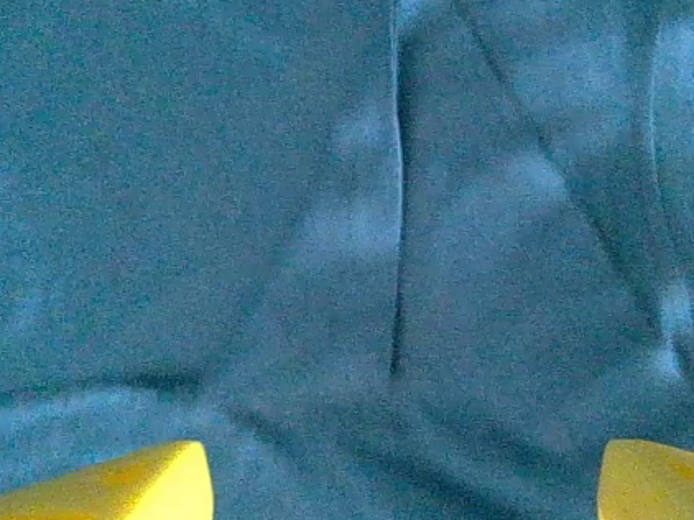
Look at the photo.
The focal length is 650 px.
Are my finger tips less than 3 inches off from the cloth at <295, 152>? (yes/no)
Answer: no
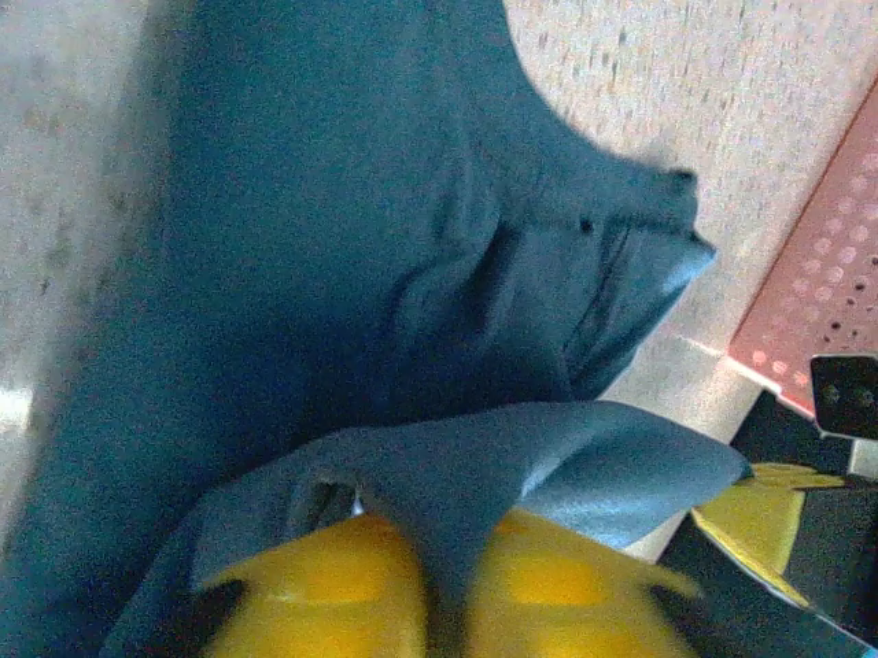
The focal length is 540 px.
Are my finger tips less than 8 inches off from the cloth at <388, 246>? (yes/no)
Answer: yes
